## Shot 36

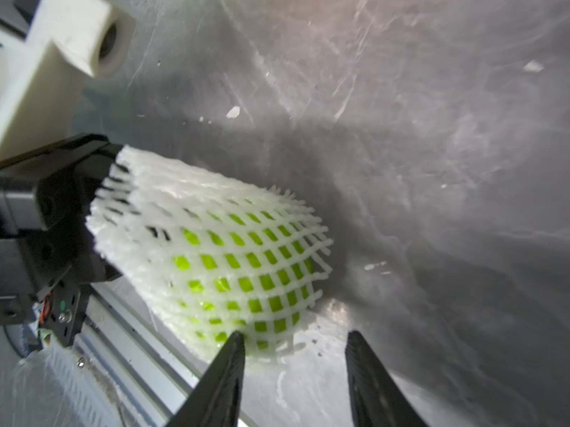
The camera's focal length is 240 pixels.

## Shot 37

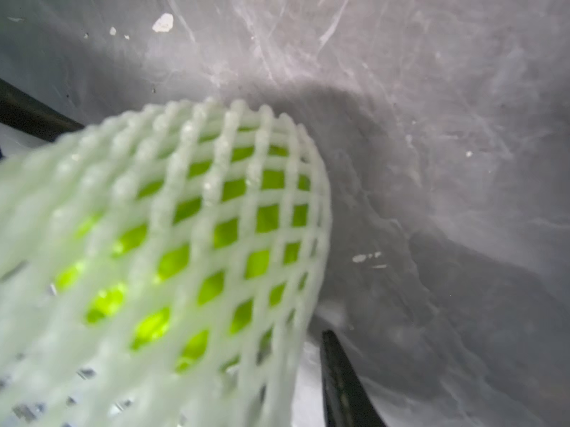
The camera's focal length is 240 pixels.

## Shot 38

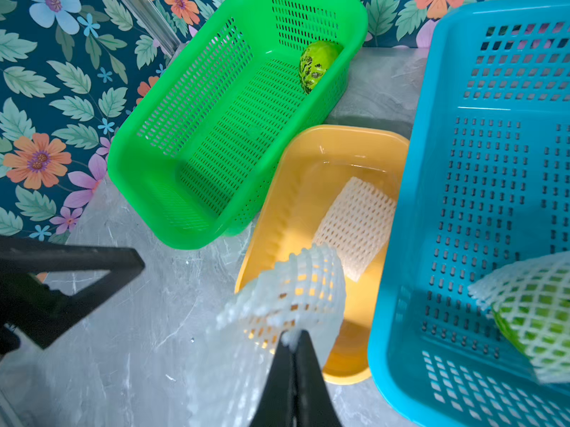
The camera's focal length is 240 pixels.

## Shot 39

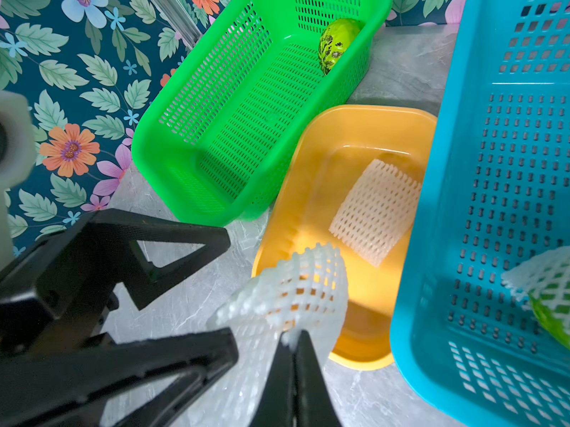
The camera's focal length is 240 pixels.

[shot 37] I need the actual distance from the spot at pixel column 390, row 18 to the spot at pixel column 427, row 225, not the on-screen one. The distance is about 0.076 m.
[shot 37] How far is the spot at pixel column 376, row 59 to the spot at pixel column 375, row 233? Just about 0.065 m.
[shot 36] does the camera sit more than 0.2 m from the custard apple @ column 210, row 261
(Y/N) N
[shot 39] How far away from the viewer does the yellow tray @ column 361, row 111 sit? It's about 0.276 m away.
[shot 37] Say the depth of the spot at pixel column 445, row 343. Somewhere near 0.095 m.
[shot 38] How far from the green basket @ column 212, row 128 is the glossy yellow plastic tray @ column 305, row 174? ~0.221 m
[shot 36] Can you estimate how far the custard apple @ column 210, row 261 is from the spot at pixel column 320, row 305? They're about 0.081 m apart.
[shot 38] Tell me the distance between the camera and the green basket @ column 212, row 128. Roughly 0.450 m from the viewpoint.
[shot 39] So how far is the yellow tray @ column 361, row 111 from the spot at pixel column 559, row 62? That's roughly 0.202 m.
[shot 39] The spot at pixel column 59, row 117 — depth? I'd say 0.479 m.
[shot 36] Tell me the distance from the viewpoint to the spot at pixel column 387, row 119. About 0.134 m.
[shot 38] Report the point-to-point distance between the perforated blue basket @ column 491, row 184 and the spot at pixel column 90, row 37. Approximately 0.735 m.
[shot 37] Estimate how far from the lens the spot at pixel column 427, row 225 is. Estimated at 0.093 m.
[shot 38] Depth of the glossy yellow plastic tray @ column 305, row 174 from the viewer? The glossy yellow plastic tray @ column 305, row 174 sits about 0.341 m away.
